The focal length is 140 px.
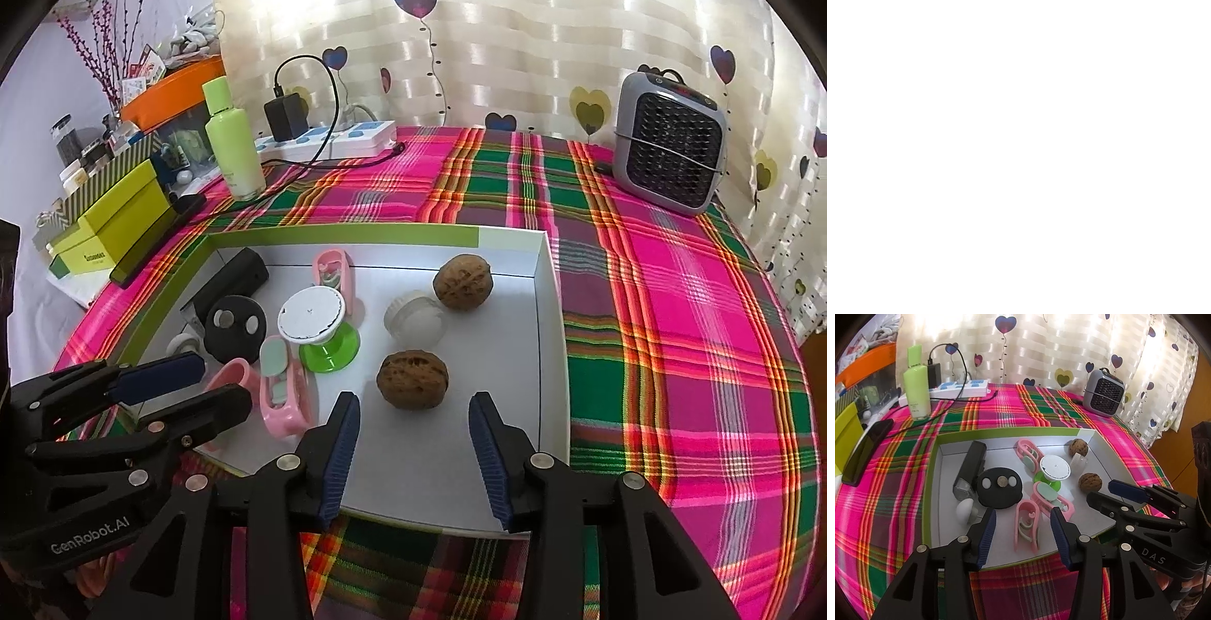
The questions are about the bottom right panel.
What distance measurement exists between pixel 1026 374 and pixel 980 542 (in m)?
0.49

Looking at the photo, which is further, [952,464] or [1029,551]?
[952,464]

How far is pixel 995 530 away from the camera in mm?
128

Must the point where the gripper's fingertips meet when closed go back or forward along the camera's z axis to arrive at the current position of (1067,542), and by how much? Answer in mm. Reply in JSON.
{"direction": "back", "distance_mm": 56}

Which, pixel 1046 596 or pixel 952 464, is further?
pixel 952 464

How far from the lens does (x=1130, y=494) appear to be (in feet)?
0.45

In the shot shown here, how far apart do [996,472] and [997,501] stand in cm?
2.9

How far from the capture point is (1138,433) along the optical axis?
0.67m

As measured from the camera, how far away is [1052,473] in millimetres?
141

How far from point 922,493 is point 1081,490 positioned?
0.630ft

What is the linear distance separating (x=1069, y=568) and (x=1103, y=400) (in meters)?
0.41

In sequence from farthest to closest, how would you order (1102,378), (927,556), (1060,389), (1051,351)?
(1060,389) → (1051,351) → (1102,378) → (927,556)

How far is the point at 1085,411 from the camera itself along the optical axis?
13.93 inches

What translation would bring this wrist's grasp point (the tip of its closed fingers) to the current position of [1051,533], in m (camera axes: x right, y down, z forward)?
(0.029, 0.025, 0.005)

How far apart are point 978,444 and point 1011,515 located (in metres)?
0.09

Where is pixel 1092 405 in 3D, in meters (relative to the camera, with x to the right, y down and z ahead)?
(0.193, -0.189, 0.334)

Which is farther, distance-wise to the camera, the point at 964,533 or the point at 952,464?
the point at 952,464

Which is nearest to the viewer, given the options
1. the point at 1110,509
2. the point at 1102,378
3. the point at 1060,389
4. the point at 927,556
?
the point at 927,556

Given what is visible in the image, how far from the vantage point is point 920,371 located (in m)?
0.15

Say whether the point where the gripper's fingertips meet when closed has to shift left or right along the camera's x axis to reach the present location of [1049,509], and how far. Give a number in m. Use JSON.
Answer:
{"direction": "right", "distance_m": 0.026}

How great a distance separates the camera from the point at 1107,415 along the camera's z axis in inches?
13.79

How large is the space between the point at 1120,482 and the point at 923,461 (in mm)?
256

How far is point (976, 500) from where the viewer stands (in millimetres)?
140

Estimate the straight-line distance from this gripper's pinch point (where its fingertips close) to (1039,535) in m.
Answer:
0.03

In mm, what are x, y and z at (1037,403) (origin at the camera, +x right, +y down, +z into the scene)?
(35, -170, 320)

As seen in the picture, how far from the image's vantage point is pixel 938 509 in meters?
0.13

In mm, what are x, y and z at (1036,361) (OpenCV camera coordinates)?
(43, -369, 368)
